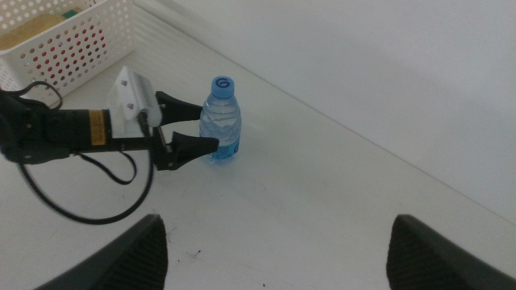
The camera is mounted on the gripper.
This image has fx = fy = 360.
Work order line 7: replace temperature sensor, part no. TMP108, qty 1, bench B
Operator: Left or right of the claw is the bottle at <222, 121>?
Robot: left
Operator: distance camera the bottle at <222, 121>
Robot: ~531 mm
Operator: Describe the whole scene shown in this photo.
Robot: A black and white robot arm with a dark cable reaches in from the left, its two black fingers around a clear blue bottle on a pale surface. Part of a white perforated basket shows in the top left corner, and a plain pale wall or panel rises at the upper right. Two blurry dark fingertips stand apart along the bottom edge.
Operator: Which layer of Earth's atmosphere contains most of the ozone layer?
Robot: The stratosphere
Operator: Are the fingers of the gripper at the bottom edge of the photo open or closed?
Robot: Open
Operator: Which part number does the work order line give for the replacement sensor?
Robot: The part number given is TMP108.
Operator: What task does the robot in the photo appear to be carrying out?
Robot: Grasping a plastic bottle
